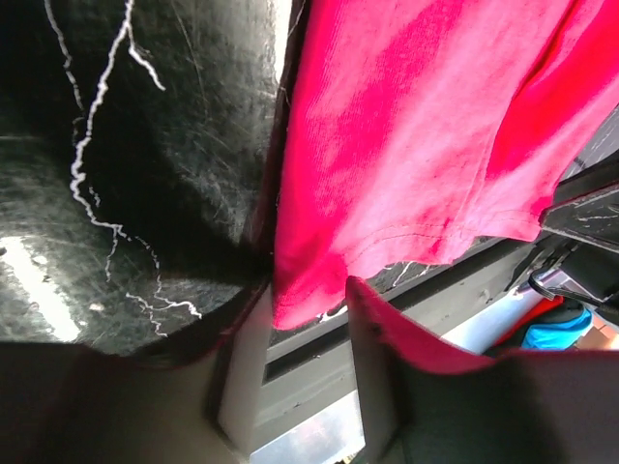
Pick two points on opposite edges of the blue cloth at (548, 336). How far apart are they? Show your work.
True size: about 13.3 cm
Opposite edges: (522, 344), (590, 325)
Size in the image = sqrt((590 - 522)^2 + (344 - 325)^2) = 71 px
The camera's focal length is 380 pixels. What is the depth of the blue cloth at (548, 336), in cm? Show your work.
Distance = focal length * true size / size in the image = 380 * 13.3 / 71 = 71.2 cm
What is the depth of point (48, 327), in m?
0.105
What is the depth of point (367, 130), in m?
0.111
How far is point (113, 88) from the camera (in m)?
0.074
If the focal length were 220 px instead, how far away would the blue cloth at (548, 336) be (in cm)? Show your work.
Distance = focal length * true size / size in the image = 220 * 13.3 / 71 = 41.2 cm
